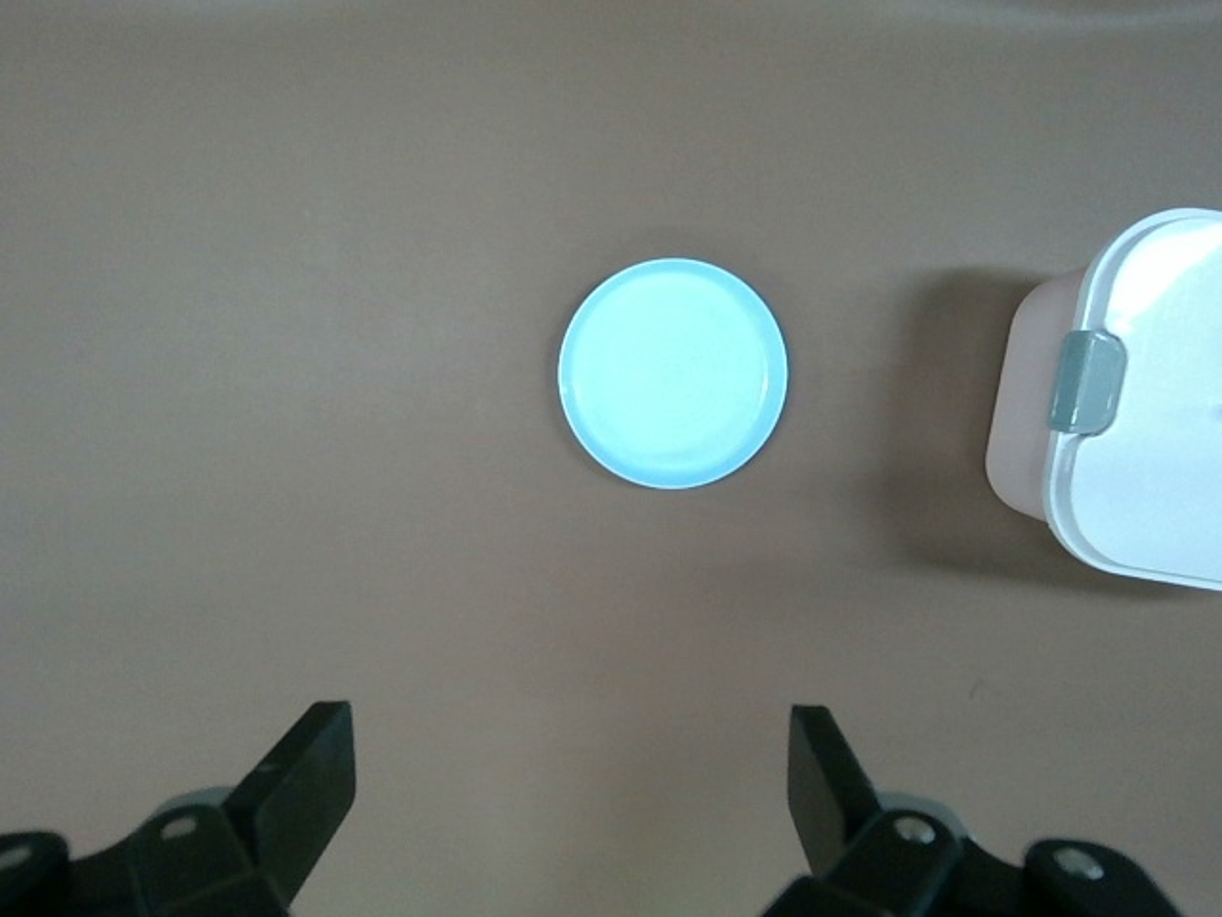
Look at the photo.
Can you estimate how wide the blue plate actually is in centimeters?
18.8 centimetres
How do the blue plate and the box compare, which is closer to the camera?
the box
